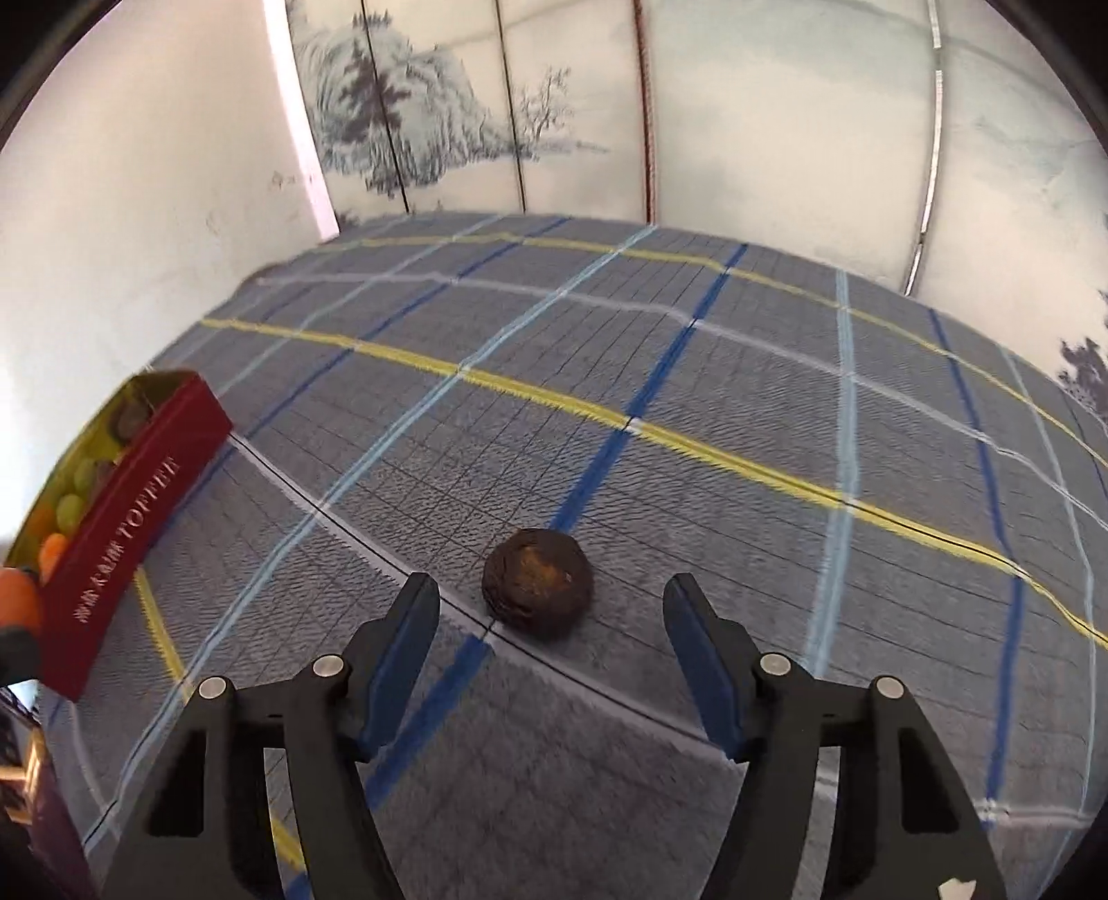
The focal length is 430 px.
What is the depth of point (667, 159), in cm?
58.7
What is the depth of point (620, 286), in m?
0.296
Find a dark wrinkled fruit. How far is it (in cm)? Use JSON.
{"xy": [537, 582], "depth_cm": 12.3}
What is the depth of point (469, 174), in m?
1.011
